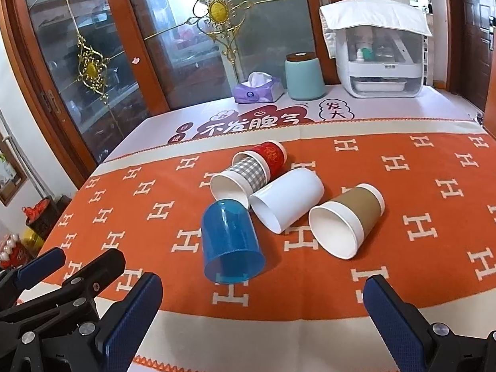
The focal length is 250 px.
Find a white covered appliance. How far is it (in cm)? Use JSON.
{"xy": [383, 52], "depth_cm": 50.3}
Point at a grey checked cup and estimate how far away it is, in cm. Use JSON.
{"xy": [241, 180], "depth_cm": 34.0}
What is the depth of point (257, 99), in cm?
68.9
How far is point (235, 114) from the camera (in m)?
0.674
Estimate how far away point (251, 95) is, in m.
0.691
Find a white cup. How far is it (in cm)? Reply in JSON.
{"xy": [287, 199], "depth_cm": 31.3}
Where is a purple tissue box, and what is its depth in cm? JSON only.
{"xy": [258, 89], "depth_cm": 67.1}
